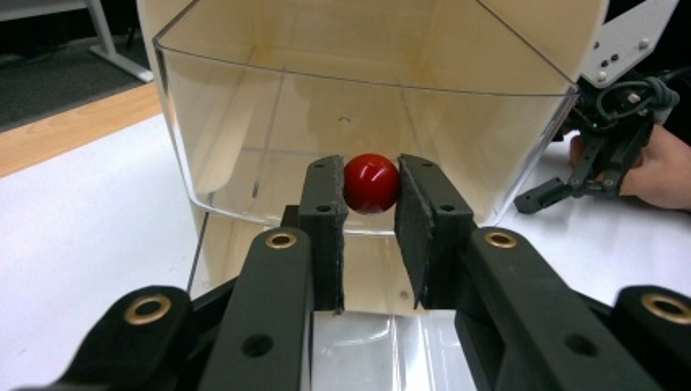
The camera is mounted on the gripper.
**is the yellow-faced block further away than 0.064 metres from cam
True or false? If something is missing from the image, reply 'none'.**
none

**What distance separates the spot at (530, 264) from the camera, in meters? Digits only.**
0.068

**Check whether the camera can see a small red ball. True or false?**
True.

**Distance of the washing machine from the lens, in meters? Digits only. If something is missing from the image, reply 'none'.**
none

